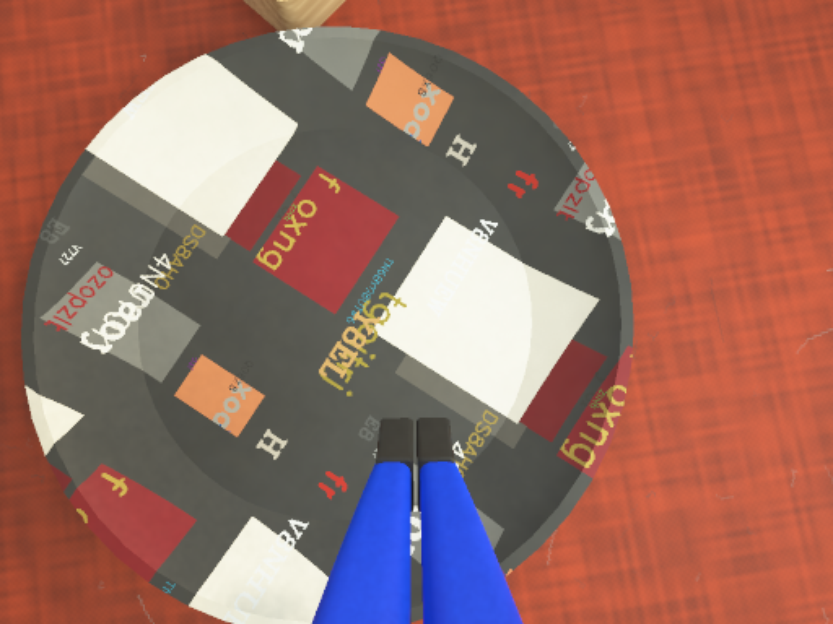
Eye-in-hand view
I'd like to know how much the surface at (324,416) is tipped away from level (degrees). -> 0
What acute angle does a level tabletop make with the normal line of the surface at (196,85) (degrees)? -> 52
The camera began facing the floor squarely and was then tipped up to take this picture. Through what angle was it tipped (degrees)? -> 6
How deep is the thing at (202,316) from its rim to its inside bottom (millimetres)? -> 15
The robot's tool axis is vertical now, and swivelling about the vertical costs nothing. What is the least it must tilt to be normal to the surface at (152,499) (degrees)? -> 29
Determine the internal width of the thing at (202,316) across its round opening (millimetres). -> 196
